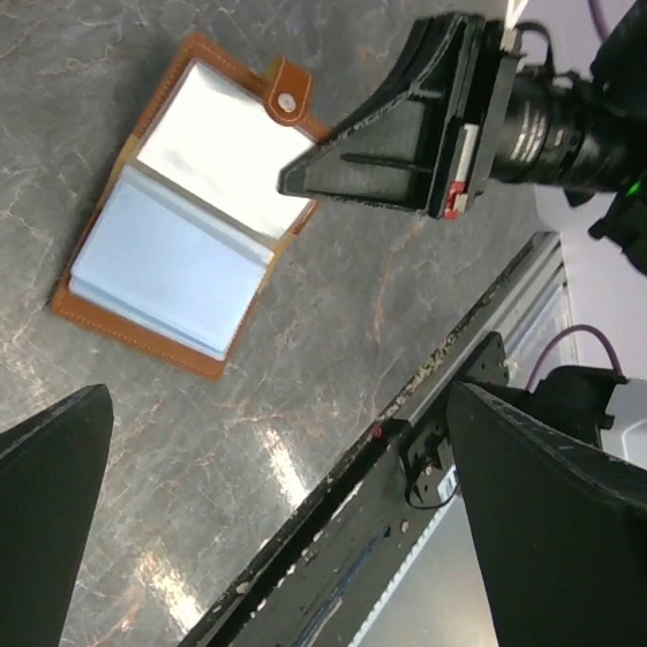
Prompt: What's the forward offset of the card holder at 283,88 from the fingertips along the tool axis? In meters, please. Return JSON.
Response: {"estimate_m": 0.19}

